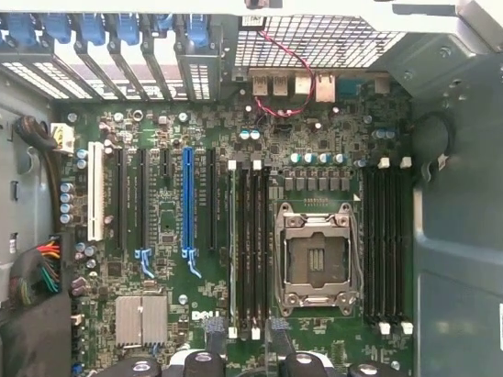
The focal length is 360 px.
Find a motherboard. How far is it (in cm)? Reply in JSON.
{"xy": [223, 209], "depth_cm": 33.3}
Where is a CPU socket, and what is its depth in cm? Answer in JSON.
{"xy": [317, 259], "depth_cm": 33.3}
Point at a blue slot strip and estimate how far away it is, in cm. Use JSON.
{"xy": [188, 252], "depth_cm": 32.1}
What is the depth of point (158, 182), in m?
0.332
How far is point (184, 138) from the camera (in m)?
0.334
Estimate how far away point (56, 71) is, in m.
0.252
